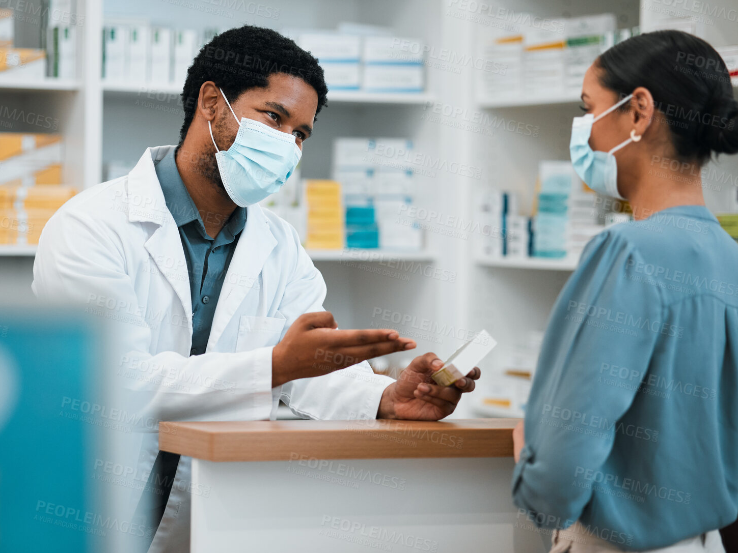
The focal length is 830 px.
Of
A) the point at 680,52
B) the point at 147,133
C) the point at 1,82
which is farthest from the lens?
the point at 147,133

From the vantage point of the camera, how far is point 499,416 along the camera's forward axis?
3.11 m

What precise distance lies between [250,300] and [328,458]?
2.38ft

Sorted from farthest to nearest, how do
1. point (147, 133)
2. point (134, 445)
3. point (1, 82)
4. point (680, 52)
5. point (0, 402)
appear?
1. point (147, 133)
2. point (1, 82)
3. point (680, 52)
4. point (134, 445)
5. point (0, 402)

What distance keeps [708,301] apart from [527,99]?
6.61ft

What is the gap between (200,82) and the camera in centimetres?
199

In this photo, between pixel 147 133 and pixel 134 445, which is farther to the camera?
pixel 147 133

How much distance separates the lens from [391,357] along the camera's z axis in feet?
11.0

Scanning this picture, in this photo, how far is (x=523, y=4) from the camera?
123 inches

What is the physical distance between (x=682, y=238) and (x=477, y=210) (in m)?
2.06

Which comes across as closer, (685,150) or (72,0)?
(685,150)

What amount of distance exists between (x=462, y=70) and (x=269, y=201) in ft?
2.84

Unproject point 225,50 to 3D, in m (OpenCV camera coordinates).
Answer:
(-0.33, -0.52, 1.93)

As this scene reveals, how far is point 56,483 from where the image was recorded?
0.56m

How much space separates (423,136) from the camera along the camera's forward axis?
3.20 meters

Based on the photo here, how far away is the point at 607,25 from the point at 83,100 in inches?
70.0

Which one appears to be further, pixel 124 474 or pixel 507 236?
pixel 507 236

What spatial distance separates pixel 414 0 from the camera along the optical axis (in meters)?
3.26

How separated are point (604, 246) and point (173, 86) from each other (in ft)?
7.12

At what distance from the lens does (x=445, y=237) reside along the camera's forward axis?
313 centimetres

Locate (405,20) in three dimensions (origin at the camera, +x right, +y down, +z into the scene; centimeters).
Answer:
(15, -103, 332)

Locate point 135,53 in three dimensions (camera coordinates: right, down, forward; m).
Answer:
(-0.80, -0.77, 2.88)

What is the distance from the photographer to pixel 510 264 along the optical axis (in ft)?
9.61
